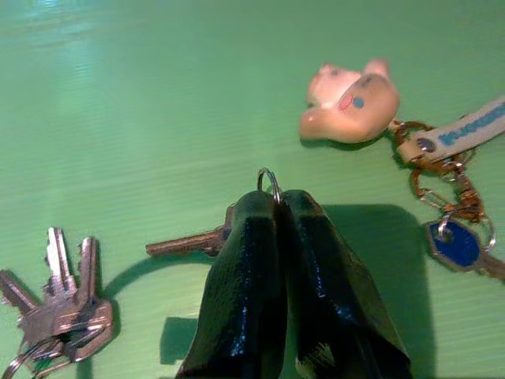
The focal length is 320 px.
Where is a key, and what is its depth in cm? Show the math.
Position in the image: (458, 249)
Opposite edges: (453, 269), (477, 235)
Size in the image = √((477 − 453)² + (269 − 235)²) = 42 px
Physical size ≈ 1.5 cm
Depth = focal length × physical size ÷ size in the image = 320 × 1.5 ÷ 42 = 11.4 cm
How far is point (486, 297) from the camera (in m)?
0.11
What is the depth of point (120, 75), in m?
0.16
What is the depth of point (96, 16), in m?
0.19
